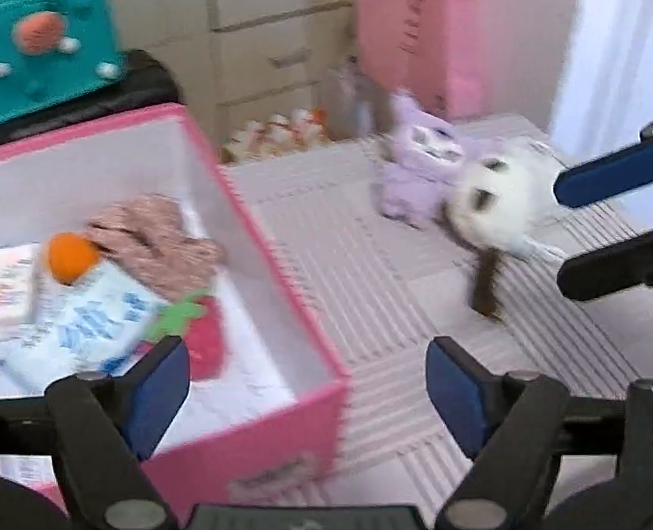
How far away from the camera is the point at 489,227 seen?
1.474ft

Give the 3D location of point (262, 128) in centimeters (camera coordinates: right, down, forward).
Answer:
(-15.2, -32.3, 134.7)

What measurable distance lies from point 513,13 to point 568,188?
2.376 feet

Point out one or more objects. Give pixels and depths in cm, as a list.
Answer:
- white plush (497, 203): 44.6 cm

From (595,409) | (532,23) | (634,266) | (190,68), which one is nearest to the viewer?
(595,409)

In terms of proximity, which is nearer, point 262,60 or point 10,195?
point 10,195

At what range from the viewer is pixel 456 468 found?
13.54 inches

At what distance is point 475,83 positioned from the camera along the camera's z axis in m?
0.930

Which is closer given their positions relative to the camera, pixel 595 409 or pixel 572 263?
pixel 595 409

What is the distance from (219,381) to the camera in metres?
0.378

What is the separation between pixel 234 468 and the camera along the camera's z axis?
0.264m

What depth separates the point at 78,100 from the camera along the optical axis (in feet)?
2.913

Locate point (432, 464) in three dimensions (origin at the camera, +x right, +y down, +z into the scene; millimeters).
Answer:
(66, 125, 345)

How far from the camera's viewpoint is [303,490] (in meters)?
0.328

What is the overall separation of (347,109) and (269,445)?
3.676 ft

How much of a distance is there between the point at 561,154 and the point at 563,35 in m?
0.255

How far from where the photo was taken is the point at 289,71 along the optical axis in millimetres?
1291

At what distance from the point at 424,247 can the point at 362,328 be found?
10.4 cm
